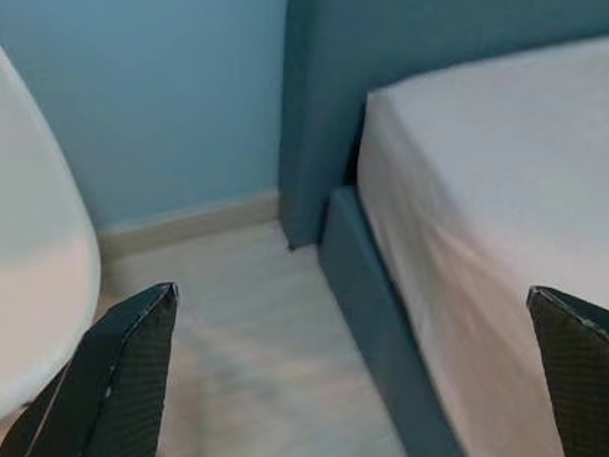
### Give the depth of the surface at [32, 346] relative to the camera. Use inches.
~17.7 inches

### Figure out whether the surface at [235, 48] or the surface at [444, 340] is nearer the camera.
The surface at [444, 340]

### Estimate the distance from the camera to the surface at [230, 183]. Use inches.
~37.9 inches

### How much depth separates the surface at [599, 149] from the surface at [192, 405]? Use inches.
~8.5 inches

### For this image, determine the depth of the surface at [358, 173]. Use inches.
~30.1 inches

### Determine the distance from the surface at [235, 48] to the surface at [444, 340]. Use inches.
~18.1 inches

### What's the spatial distance between the surface at [599, 149] and the surface at [192, 405]? Use inches.
~24.4 inches

